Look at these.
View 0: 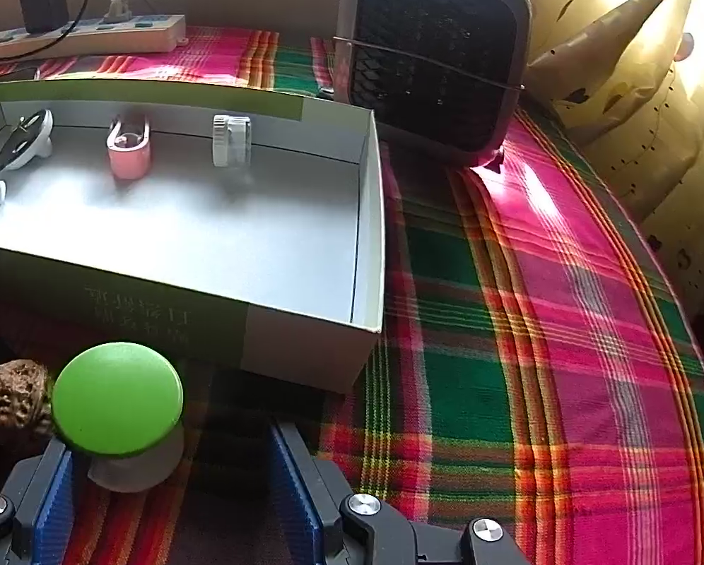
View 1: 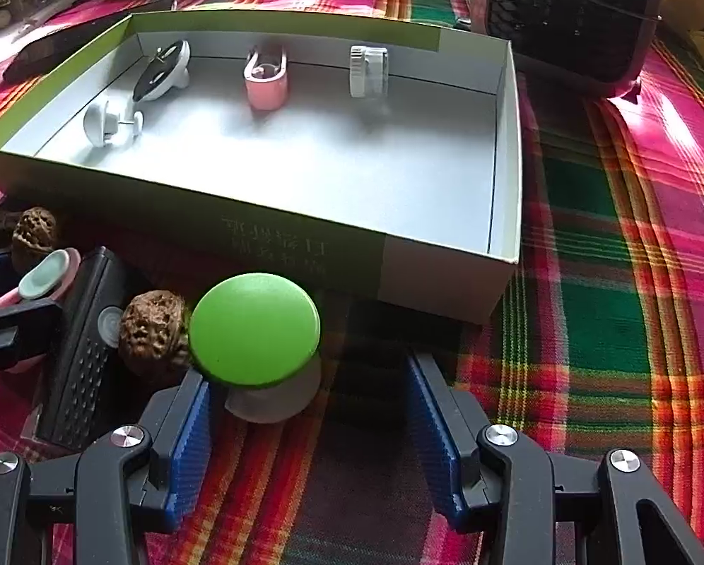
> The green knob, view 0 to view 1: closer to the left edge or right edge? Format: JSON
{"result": "right edge"}
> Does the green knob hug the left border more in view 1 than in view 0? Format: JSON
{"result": "no"}
